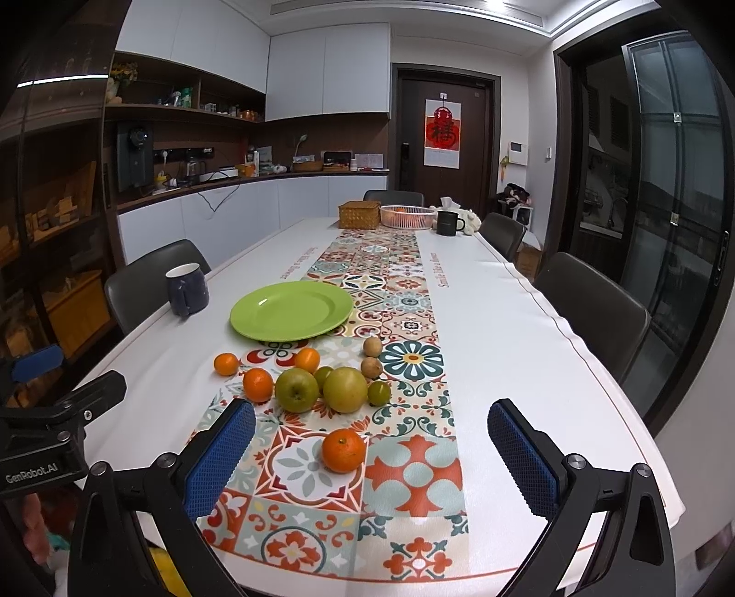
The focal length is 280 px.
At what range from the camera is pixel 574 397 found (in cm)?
31.1

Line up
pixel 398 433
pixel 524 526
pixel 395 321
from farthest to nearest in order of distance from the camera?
pixel 395 321, pixel 398 433, pixel 524 526

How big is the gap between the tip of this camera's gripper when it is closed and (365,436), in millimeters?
171

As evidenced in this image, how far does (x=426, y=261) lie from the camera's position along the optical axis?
2.566ft

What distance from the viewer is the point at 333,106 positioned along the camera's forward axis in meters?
1.72

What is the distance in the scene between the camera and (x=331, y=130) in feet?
6.73

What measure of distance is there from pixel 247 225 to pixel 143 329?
1431 mm

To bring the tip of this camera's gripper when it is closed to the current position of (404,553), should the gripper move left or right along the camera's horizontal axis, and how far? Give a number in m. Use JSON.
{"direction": "right", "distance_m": 0.024}

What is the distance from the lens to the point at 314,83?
1.62 metres

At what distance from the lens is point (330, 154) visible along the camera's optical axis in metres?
2.12

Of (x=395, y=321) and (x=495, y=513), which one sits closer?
(x=495, y=513)

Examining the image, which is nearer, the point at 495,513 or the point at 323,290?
the point at 495,513

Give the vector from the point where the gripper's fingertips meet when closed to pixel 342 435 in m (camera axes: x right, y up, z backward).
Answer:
(-0.027, -0.070, -0.108)

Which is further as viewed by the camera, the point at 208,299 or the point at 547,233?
the point at 547,233

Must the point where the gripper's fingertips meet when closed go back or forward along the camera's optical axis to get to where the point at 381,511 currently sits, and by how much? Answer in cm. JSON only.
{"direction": "forward", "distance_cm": 7.1}

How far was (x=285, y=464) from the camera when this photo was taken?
23.8cm

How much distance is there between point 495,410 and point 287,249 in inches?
34.77

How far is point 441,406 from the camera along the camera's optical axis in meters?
0.32

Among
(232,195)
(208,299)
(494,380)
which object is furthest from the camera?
(232,195)

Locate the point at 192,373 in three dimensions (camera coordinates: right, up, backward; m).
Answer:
(-0.257, -0.082, -0.341)

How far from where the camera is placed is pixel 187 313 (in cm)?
45.8

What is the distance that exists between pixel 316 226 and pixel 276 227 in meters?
1.12

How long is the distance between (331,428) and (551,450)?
249 millimetres

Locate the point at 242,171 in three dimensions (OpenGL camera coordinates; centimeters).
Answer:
(-93.7, 104.7, -171.2)

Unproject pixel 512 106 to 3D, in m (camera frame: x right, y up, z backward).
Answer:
(1.254, 1.867, -1.768)

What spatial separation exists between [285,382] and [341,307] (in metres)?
0.22

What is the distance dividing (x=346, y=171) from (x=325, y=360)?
79.62 inches
